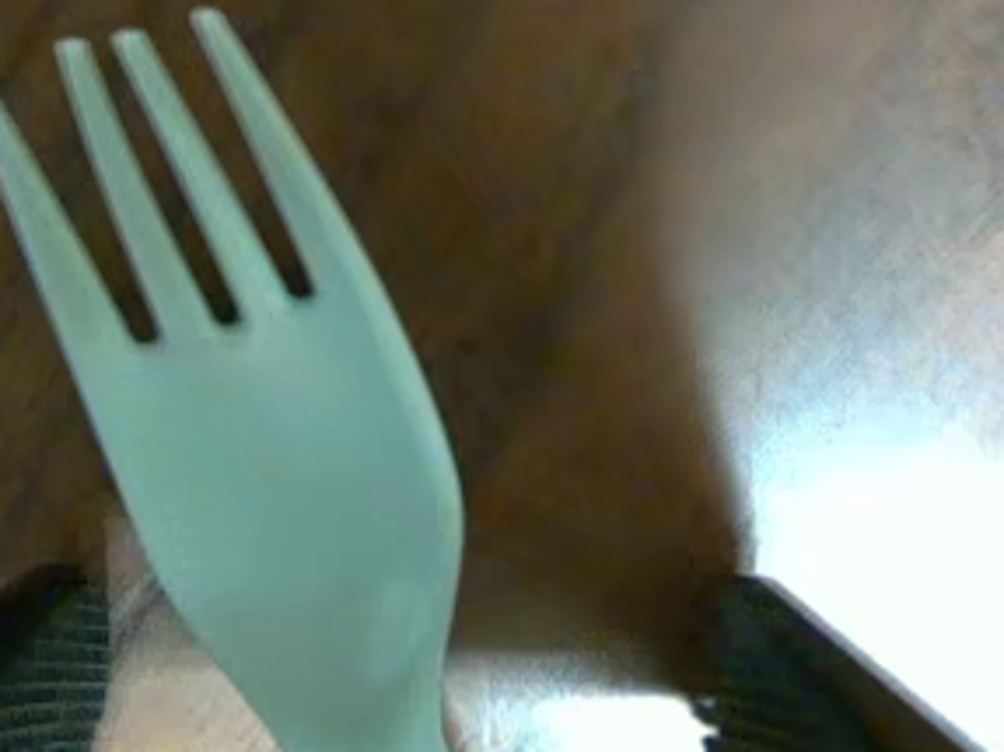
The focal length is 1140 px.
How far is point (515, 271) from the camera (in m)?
0.09
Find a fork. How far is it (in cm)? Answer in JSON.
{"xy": [264, 421], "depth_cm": 8.7}
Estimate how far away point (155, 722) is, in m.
0.10
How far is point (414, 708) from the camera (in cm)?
9.4
